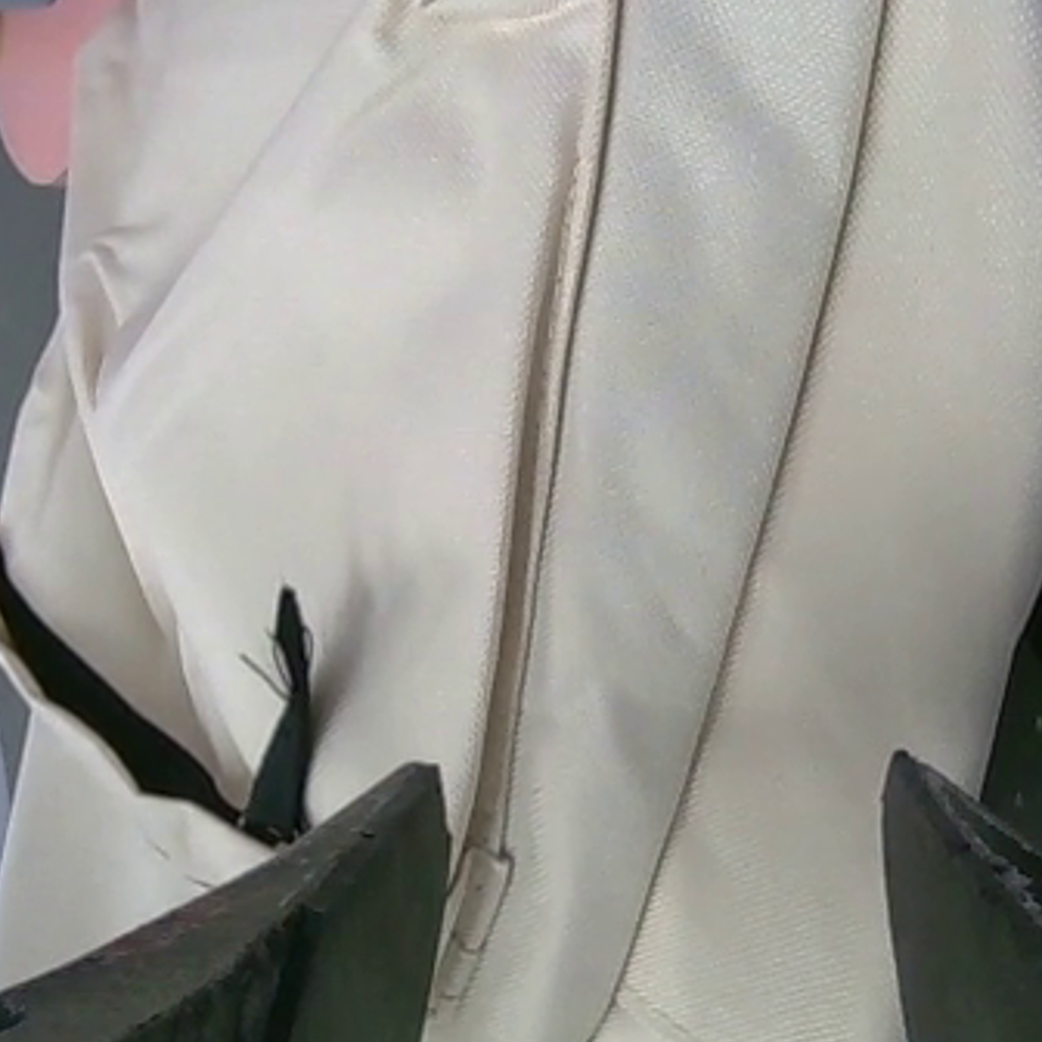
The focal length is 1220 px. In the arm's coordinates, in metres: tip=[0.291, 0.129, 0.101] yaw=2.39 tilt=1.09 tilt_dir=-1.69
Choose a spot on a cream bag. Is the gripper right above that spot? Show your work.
Cream bag: pixel (612, 277)
Where the gripper would land: (863, 751)
Error right in the picture: about -0.027 m
Error up in the picture: about 0.067 m
Picture right, in the arm's axes = (cos(yaw), sin(yaw)) = (cos(2.39), sin(2.39)) = (-0.731, 0.683)
Picture up, in the arm's axes = (-sin(yaw), cos(yaw)) = (-0.683, -0.731)
Move = error right * picture right + error up * picture up = -0.027 * (-0.731, 0.683) + 0.067 * (-0.683, -0.731) = (-0.026, -0.067) m
Goal = tip + move = (0.291, 0.129) + (-0.026, -0.067) = (0.265, 0.062) m
Distance to move = sqrt((-0.026)^2 + (-0.067)^2) = 0.072 m
Lined up (within 0.02 m)? 0.072 >= 0.02, so no
